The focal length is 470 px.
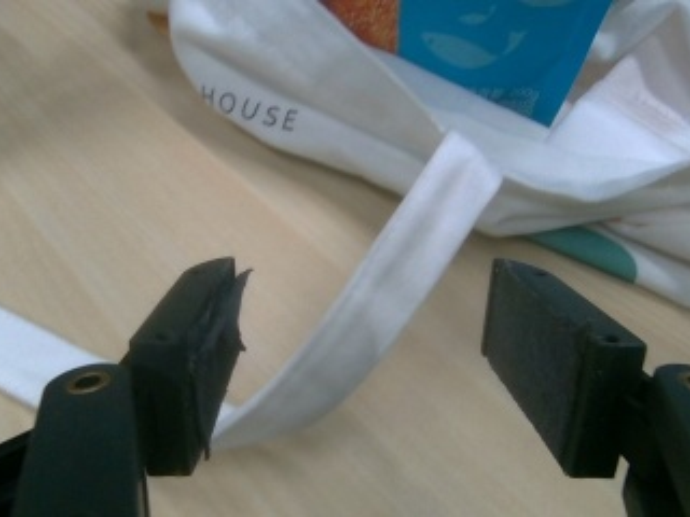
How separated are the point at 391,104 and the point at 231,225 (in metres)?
0.08

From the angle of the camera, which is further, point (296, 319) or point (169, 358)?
point (296, 319)

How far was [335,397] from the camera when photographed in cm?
13.9

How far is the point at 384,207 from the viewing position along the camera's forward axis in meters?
0.22

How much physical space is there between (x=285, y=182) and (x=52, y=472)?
0.596 feet

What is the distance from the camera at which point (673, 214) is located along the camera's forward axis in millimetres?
185

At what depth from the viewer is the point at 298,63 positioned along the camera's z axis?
18.6cm

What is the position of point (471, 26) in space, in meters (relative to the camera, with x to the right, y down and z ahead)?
(0.051, -0.095, 0.194)

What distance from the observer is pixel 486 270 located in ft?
0.66

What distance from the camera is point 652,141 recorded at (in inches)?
8.12

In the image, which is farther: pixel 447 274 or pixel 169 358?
pixel 447 274

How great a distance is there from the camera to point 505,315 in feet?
0.32

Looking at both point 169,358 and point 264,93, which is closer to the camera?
point 169,358

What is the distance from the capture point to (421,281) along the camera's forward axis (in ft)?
0.46

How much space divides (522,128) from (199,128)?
15.6 cm

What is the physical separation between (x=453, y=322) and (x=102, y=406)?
0.15m

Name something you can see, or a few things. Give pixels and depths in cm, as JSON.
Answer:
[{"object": "strap", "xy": [421, 216], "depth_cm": 14.3}, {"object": "bag", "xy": [348, 119], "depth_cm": 19.5}]

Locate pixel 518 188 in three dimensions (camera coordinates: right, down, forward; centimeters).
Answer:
(6.4, -2.6, 17.7)
